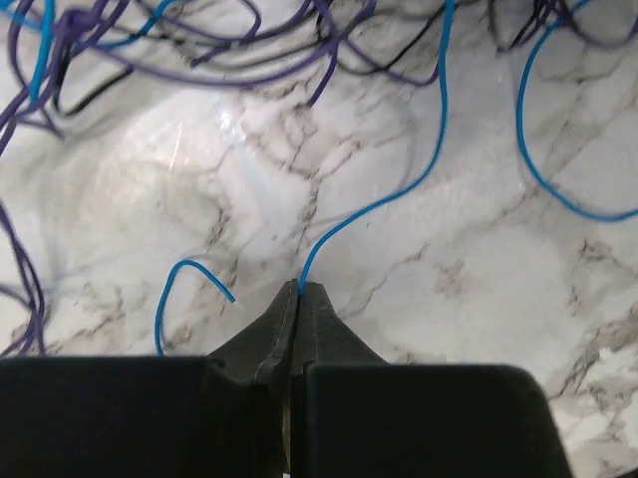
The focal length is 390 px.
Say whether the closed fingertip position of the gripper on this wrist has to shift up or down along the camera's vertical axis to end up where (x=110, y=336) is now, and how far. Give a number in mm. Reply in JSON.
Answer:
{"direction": "down", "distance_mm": 18}

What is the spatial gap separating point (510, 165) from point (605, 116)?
0.129 feet

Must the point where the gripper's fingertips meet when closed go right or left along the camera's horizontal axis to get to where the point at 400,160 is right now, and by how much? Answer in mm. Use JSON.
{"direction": "right", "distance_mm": 35}

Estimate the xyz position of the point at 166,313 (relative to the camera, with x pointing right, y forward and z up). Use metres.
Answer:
(-0.061, 0.154, -0.028)

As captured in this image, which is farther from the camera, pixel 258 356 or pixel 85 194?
pixel 85 194

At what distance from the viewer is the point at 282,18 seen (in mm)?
129

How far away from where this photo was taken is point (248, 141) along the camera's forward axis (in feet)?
0.456

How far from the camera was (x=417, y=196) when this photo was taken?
0.149m

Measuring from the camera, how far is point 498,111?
14.2 centimetres

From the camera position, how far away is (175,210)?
14.4 centimetres

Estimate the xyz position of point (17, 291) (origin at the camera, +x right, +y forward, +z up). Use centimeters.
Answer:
(-11.6, 14.8, -1.8)

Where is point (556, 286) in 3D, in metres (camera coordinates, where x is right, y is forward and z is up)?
(0.099, 0.164, -0.018)

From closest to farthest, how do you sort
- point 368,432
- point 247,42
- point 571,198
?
point 368,432 → point 247,42 → point 571,198

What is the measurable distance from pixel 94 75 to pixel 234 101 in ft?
0.154

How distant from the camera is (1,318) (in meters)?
0.150

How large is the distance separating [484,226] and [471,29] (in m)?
0.072

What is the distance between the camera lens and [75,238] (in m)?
0.144

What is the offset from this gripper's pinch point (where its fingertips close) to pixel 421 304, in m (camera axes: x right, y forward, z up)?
(0.047, 0.012, -0.006)

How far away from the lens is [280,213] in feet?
0.482

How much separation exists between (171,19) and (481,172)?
12.1cm

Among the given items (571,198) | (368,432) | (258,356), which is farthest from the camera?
(571,198)

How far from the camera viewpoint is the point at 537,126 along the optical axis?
145 millimetres

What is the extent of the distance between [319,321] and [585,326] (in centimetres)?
13.6

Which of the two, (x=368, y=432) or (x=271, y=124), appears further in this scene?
(x=271, y=124)

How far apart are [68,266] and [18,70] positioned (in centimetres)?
6.9

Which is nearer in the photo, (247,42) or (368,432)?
(368,432)

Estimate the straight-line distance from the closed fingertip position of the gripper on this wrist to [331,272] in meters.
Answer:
0.014
